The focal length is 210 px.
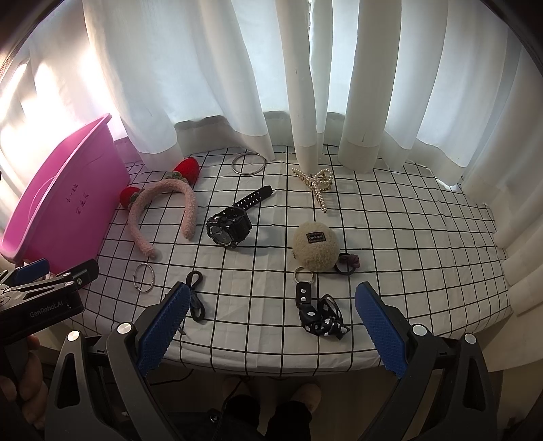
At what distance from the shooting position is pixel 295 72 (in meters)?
0.23

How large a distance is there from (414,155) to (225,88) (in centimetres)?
45.8

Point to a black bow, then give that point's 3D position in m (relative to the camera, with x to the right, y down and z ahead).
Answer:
[324,317], at (0.069, 0.115, 0.258)

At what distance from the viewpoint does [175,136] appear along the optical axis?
383 millimetres

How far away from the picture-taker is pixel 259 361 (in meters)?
0.24

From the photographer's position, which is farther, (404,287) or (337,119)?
(337,119)

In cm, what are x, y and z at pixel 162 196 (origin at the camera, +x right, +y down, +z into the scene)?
(-23.2, -7.6, 39.6)

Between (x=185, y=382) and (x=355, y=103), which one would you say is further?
(x=185, y=382)

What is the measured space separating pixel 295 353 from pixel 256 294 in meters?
0.10

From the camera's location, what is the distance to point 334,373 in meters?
0.24

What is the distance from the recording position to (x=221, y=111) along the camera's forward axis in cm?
38.8

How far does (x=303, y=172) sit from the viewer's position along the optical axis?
0.41m

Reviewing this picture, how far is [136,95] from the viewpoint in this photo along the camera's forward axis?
10.22 inches

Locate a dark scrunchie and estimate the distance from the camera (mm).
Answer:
(348,263), 297 mm

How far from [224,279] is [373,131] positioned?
36.0 centimetres

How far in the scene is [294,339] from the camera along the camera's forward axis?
0.823 feet

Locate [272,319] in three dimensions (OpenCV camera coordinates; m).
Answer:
(-0.001, 0.118, 0.267)

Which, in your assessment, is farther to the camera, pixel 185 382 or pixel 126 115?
pixel 185 382

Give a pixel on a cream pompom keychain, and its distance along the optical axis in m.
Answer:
(315, 248), 0.273 m

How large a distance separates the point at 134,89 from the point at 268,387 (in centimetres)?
114.7
